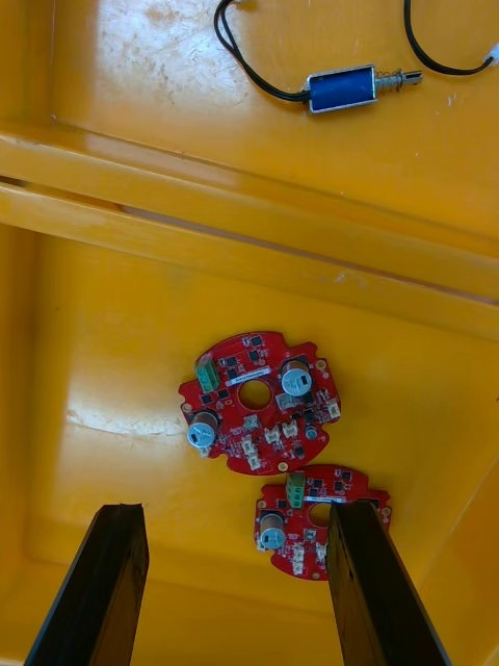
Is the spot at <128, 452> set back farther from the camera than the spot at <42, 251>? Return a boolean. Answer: true
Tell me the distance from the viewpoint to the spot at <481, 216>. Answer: 20.8 cm
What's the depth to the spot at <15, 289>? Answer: 21.8 cm
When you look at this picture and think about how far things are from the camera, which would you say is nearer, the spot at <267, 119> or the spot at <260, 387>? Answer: the spot at <267, 119>
